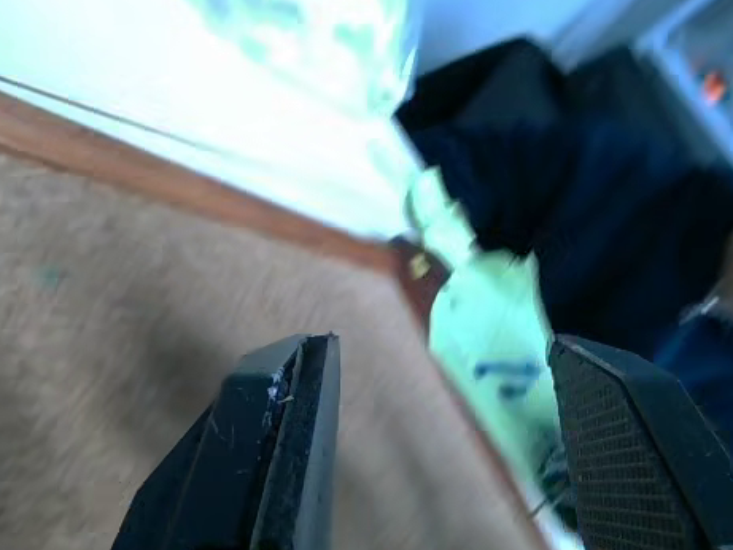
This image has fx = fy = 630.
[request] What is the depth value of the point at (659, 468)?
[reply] 6.5 centimeters
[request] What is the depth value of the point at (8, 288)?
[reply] 13.1 centimeters
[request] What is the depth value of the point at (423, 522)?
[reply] 21.9 centimeters
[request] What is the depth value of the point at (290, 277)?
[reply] 24.8 centimeters
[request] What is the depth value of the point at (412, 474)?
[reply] 23.3 centimeters
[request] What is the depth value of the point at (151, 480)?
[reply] 6.6 centimeters
